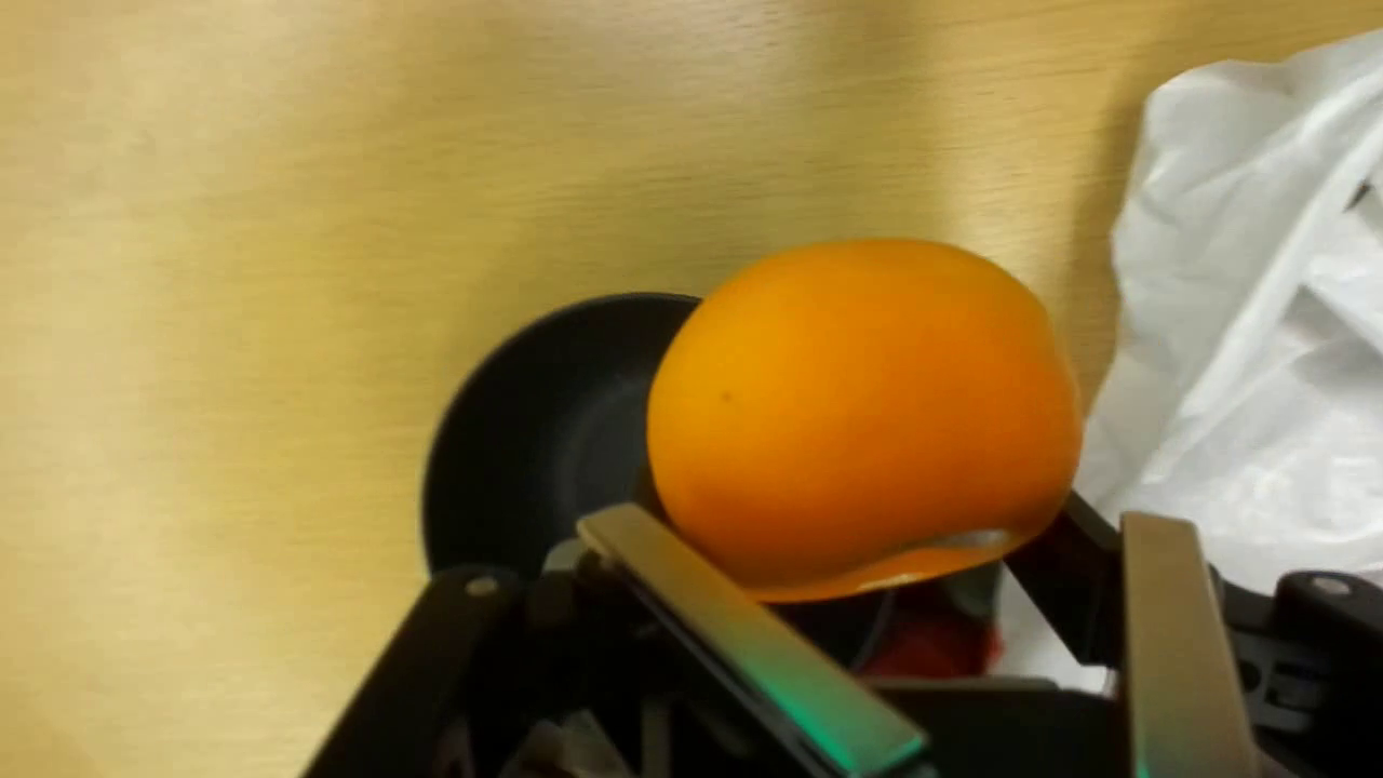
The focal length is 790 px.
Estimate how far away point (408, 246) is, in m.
0.348
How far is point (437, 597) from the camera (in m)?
0.104
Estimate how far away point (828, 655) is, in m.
0.291
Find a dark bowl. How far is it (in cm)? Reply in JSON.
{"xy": [540, 455], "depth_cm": 33.2}
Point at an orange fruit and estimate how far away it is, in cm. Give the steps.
Position in the image: (867, 403)
Opposite edges: (649, 457), (1071, 370)
Apparent size = sqrt((1071 - 649)^2 + (457 - 370)^2) = 431 px
Real size: about 7.0 cm
Distance from the camera = focal length * real size / apparent size = 790 * 7.0 / 431 = 12.8 cm
